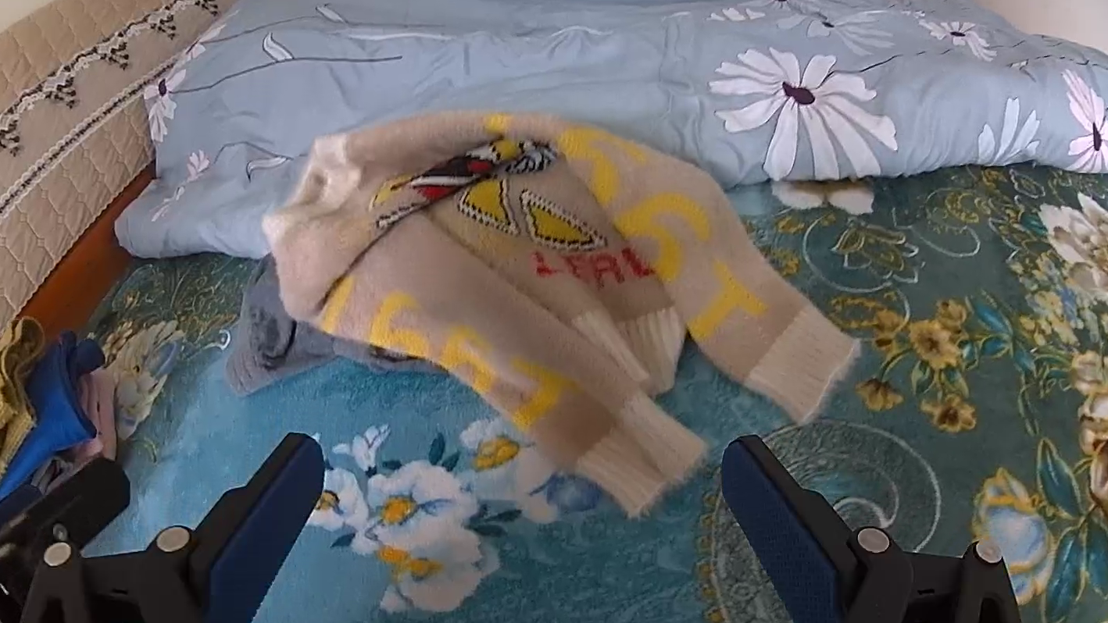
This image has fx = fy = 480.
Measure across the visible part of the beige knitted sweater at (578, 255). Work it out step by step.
Actual size ≈ 20.1 cm
Opposite edges: (493, 406), (642, 145)
Size in pixels = √((642 − 493)² + (406 − 145)²) = 301 px
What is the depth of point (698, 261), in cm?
29.0
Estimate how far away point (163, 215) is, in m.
0.63
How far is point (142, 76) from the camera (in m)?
0.72
